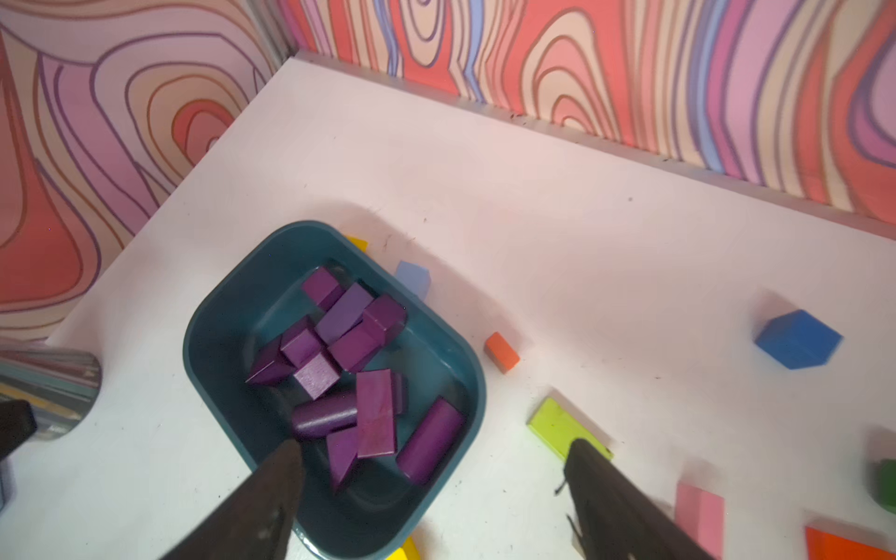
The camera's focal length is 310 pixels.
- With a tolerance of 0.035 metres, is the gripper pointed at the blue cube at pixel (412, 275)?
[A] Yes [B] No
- B
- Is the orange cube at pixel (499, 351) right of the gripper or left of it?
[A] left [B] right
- B
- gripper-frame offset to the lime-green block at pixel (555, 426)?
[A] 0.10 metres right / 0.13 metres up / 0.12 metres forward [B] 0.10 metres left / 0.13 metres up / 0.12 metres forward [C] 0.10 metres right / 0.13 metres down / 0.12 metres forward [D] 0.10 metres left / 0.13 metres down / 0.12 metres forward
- C
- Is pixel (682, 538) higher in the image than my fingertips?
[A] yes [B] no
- B
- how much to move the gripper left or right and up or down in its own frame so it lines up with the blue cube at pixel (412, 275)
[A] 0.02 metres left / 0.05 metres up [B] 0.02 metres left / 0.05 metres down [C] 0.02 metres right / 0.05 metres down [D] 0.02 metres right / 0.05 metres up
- B
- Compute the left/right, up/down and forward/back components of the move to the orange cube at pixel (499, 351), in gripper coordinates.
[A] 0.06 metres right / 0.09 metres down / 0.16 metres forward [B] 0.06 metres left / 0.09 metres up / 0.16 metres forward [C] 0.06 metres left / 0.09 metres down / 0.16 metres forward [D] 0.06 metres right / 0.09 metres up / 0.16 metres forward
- A
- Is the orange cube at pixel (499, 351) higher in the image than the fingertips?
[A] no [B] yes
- B
